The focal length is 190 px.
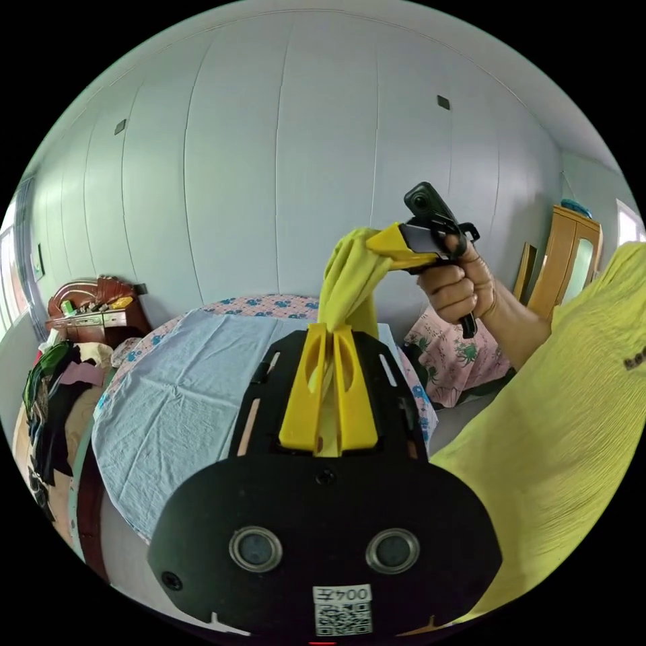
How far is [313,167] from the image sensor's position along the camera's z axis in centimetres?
94.1

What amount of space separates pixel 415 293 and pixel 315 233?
1.012 m

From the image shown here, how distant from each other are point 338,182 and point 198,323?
126.0 centimetres

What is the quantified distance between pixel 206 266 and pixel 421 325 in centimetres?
182.0

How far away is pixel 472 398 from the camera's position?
66.77 inches

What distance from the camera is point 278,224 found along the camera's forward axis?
113.0cm

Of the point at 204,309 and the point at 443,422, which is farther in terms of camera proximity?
the point at 443,422

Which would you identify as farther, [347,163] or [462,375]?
[462,375]

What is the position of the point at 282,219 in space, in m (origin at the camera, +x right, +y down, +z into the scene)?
(-0.286, -0.722, 1.117)

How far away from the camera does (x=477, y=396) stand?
5.535 ft

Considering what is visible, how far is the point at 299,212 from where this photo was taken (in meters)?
1.107

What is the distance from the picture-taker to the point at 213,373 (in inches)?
28.62

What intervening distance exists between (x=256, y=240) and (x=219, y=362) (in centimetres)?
85.0

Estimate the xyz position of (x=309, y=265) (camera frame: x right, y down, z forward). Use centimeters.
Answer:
(-12.4, -46.0, 132.5)

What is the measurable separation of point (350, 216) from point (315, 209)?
9.52 inches

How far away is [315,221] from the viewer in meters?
1.150

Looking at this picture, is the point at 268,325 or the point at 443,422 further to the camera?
the point at 443,422

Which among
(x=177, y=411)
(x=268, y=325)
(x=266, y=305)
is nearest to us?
(x=177, y=411)

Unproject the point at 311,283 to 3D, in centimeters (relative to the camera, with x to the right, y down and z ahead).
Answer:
(-10.9, -34.3, 140.7)

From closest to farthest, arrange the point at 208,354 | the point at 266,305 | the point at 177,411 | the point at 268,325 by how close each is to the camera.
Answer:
the point at 177,411 → the point at 208,354 → the point at 268,325 → the point at 266,305

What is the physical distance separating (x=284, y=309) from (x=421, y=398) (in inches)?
36.59

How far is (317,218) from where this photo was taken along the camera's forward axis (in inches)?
44.96

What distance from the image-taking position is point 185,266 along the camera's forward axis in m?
1.169
